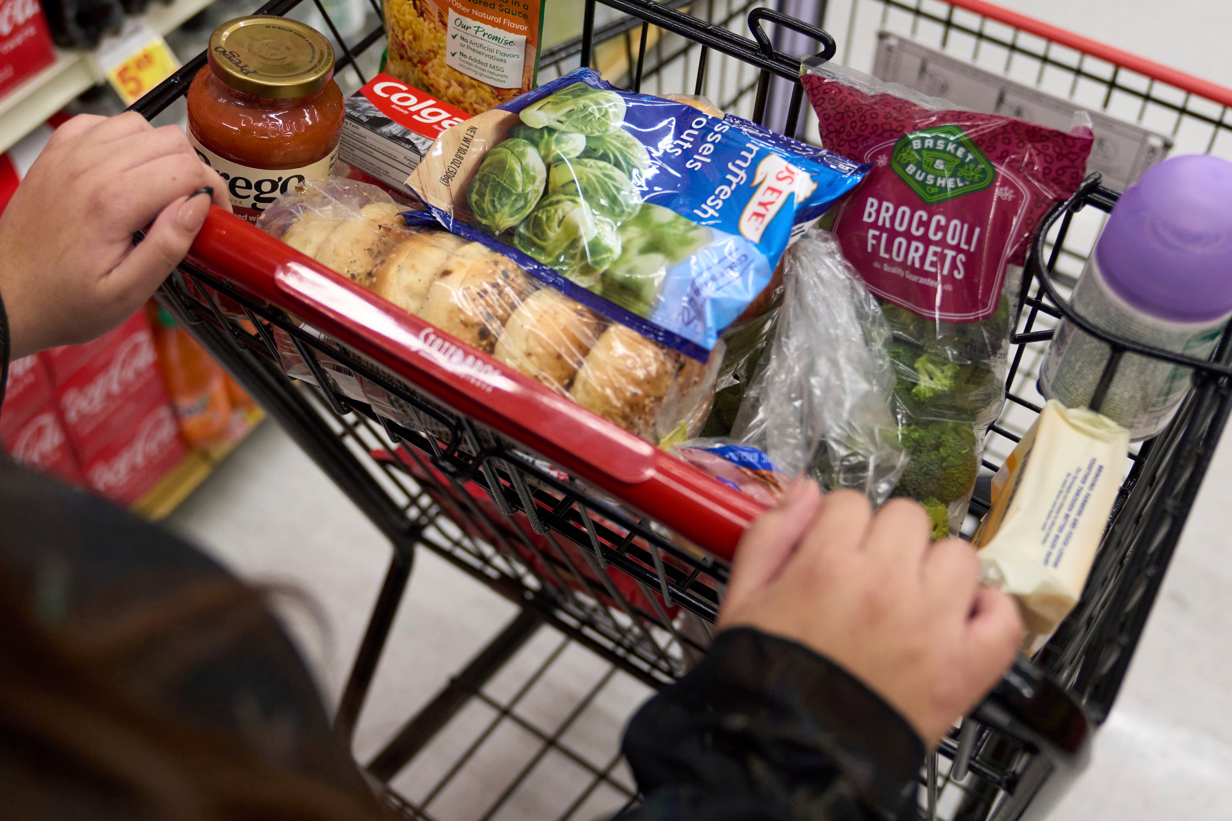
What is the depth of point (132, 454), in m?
1.82
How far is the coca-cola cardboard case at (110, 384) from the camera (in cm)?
169.3
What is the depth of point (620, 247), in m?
0.81
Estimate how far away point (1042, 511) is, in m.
0.69
